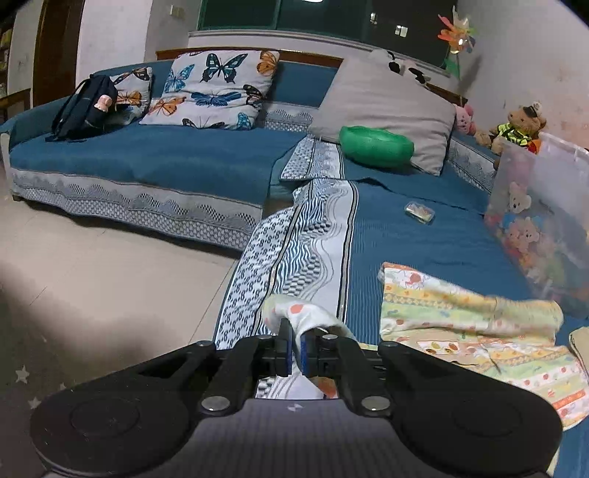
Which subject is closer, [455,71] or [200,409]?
[200,409]

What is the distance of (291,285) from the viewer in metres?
0.356

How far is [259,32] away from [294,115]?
1089mm

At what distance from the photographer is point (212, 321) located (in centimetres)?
70.6

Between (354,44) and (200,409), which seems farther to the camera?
(354,44)

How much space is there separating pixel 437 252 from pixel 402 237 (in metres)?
0.073

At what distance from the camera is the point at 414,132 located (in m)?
0.967

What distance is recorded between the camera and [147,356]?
584 millimetres

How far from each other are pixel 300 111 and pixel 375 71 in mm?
422

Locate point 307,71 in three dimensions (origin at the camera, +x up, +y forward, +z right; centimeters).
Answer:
(92.6, 111.8, 5.2)

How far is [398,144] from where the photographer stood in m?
0.779

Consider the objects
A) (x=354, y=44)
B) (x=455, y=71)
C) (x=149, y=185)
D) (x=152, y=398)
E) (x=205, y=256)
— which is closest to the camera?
(x=152, y=398)

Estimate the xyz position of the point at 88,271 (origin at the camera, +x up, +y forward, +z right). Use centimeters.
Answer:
(-3.9, 75.0, -72.0)

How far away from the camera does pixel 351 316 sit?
320 millimetres

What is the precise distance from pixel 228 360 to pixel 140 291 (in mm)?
795

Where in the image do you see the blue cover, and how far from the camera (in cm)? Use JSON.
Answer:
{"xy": [423, 235], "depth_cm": 49.7}

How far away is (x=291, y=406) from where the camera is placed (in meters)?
0.061

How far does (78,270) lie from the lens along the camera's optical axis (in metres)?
0.740
